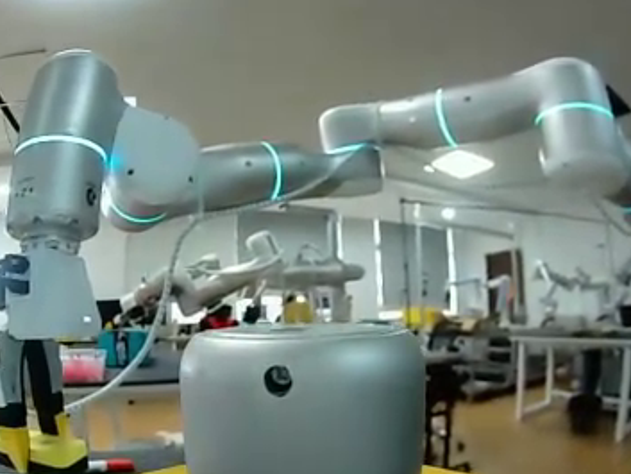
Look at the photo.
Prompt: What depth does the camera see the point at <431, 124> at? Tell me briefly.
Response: Around 0.55 m.

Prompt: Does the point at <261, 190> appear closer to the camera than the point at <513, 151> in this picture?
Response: Yes

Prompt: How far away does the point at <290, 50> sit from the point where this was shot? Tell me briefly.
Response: Maybe 2.33 m.

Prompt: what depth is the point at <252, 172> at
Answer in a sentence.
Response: The point at <252, 172> sits about 0.53 m away.

